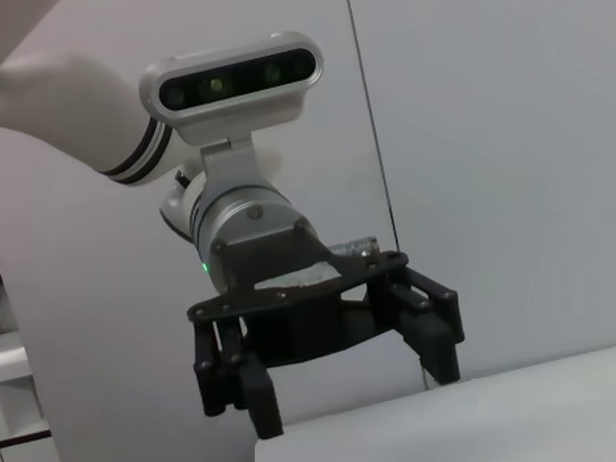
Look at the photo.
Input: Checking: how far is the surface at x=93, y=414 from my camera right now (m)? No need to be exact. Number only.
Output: 0.85
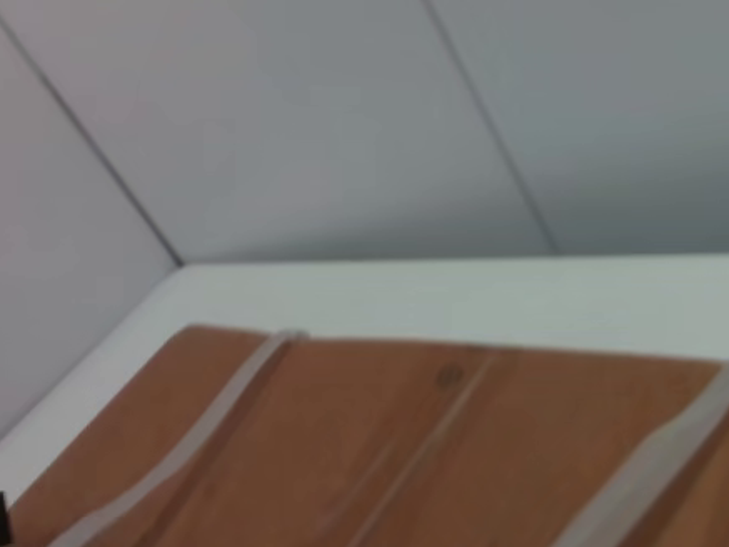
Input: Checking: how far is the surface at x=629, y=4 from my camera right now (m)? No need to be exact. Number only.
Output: 0.58
